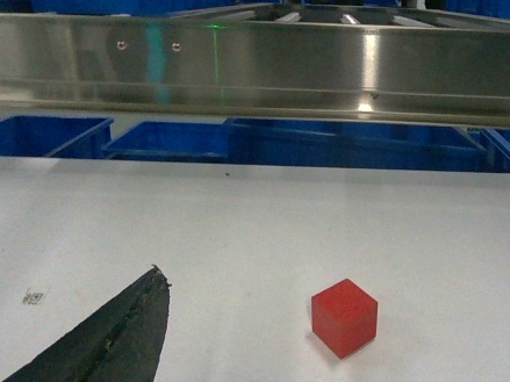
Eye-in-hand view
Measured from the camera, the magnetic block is 32.1 cm away.
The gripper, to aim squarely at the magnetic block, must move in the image down.
